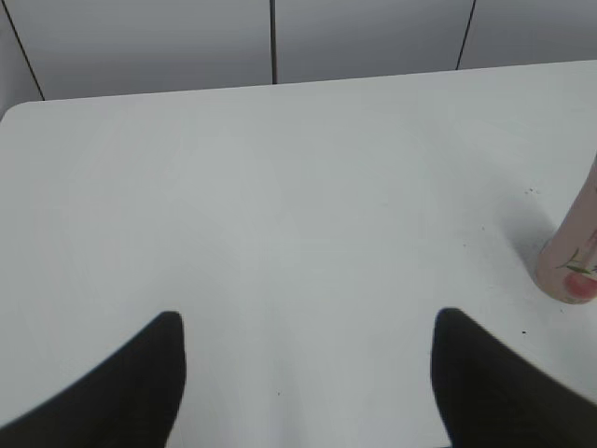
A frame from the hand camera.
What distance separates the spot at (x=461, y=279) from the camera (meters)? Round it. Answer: 0.37 m
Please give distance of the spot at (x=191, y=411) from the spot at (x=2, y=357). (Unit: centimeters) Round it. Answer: 15 cm
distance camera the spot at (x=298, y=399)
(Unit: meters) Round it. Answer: 0.30 m
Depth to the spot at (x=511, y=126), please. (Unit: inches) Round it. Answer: 20 in
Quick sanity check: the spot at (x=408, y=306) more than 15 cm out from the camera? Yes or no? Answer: yes
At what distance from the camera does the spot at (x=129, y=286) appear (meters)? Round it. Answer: 0.37 m
